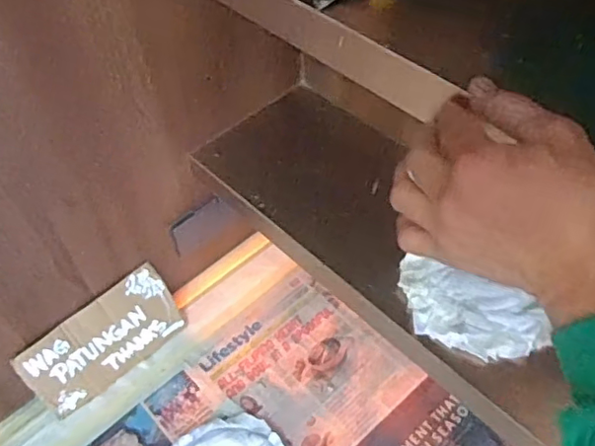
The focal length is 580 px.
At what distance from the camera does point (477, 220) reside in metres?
0.301

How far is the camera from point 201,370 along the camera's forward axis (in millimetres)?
831

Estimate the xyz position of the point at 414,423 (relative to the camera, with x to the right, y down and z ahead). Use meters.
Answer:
(0.161, 0.278, 0.798)

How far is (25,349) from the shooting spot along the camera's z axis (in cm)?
73.2

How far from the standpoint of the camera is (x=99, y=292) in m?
0.769

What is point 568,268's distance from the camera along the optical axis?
0.293 m

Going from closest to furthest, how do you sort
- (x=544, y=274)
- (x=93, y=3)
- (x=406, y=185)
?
(x=544, y=274), (x=406, y=185), (x=93, y=3)

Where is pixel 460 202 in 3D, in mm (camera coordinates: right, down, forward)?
(81, -9, 301)

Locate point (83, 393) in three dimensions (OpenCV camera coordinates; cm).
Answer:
(-30.4, 24.2, 79.2)

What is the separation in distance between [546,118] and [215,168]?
0.482m

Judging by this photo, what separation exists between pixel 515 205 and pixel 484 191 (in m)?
0.016

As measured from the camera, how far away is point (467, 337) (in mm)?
586

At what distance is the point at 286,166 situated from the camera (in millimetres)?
700

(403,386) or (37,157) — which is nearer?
(37,157)

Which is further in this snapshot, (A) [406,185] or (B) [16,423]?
(B) [16,423]

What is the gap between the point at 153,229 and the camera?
31.85 inches

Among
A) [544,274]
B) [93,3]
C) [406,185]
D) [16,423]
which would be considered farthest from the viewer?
[16,423]

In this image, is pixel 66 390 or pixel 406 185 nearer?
pixel 406 185

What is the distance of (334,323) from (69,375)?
39.3 cm

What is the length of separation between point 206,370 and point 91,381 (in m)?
0.165

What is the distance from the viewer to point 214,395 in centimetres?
80.7

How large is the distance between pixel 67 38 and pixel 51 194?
0.180 metres

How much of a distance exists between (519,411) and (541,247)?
319 mm
